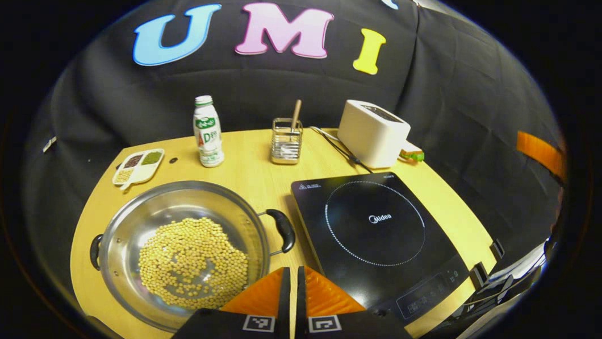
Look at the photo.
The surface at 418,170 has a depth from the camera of 51.8cm.
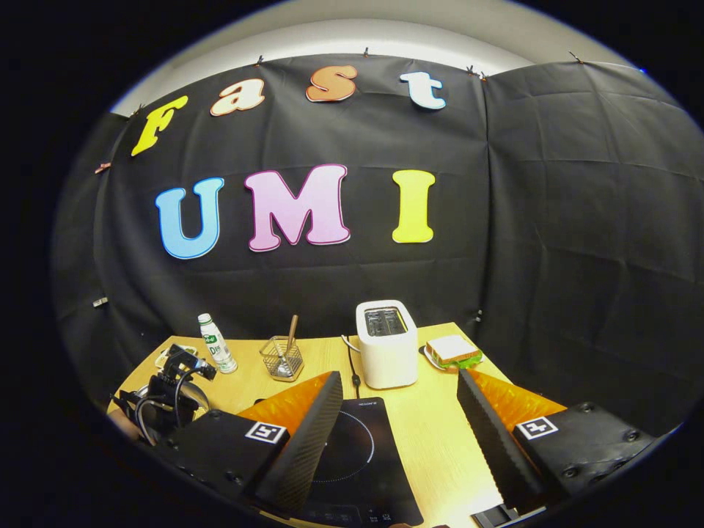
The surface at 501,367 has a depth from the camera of 84.5cm.
